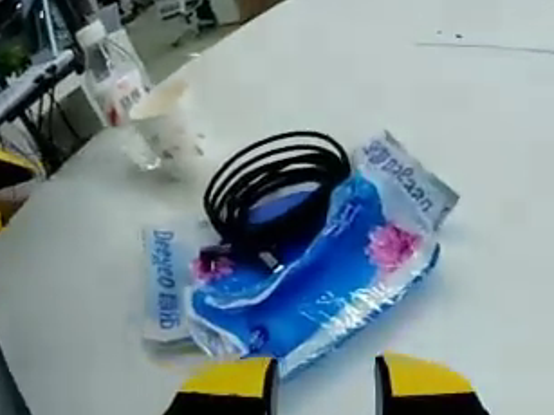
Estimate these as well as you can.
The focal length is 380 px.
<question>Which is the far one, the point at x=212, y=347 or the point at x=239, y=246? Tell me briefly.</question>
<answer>Looks like the point at x=239, y=246.</answer>
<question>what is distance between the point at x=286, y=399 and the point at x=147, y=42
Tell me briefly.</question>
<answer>Roughly 195.5 inches.</answer>
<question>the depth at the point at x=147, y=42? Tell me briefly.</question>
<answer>The depth is 170.2 inches.</answer>
